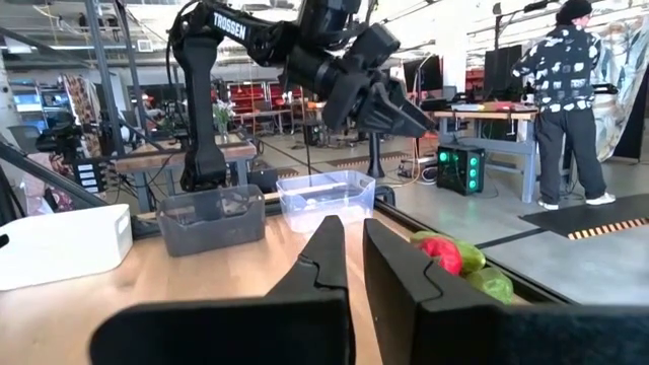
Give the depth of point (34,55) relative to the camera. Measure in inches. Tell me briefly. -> Point (34,55) lies at roughly 158.5 in from the camera.
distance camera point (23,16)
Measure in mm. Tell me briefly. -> Point (23,16) appears at a camera distance of 3921 mm.
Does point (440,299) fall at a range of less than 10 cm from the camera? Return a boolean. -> True
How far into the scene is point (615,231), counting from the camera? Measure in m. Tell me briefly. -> Measured from the camera, point (615,231) is 2.568 m away.
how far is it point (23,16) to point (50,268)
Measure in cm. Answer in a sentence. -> The direct distance between point (23,16) and point (50,268) works out to 508.9 cm.
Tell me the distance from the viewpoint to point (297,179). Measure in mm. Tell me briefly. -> The depth of point (297,179) is 769 mm.
